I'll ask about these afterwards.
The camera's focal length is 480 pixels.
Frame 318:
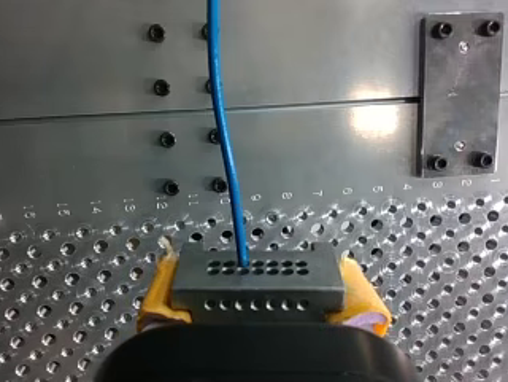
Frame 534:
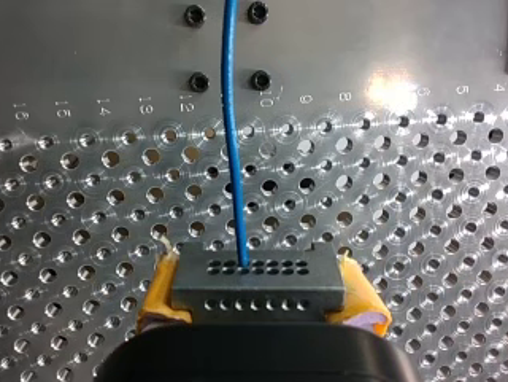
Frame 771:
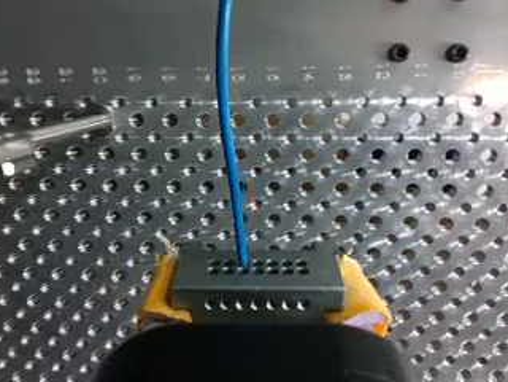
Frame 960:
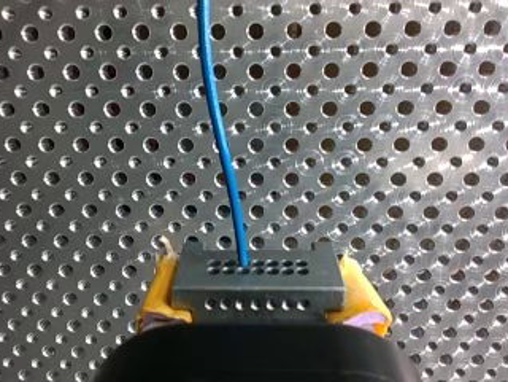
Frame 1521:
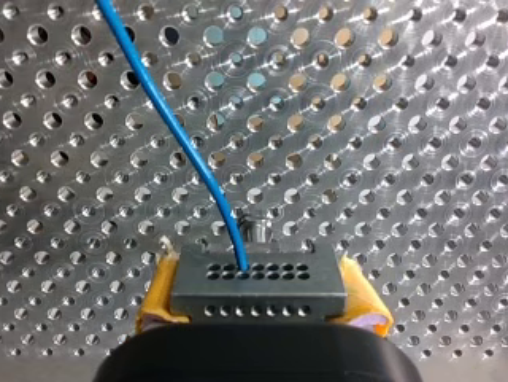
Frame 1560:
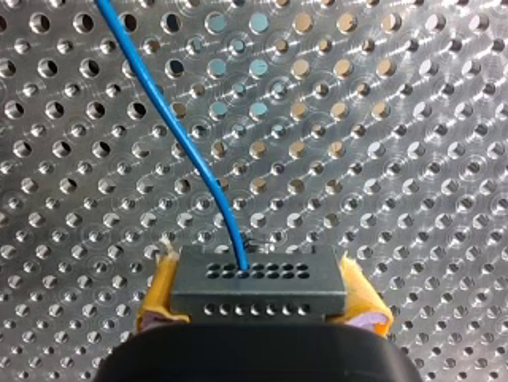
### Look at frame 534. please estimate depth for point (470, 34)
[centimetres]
24.1

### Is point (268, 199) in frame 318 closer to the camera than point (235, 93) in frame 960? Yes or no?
no

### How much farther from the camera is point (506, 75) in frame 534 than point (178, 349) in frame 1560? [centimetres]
16.8

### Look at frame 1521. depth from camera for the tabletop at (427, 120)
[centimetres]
24.0

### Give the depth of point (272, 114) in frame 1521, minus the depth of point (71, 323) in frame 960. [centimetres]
-7.7

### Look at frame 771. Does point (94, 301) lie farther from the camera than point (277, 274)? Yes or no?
yes

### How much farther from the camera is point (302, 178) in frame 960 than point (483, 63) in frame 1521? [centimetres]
4.6

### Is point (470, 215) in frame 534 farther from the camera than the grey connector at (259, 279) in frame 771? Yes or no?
yes

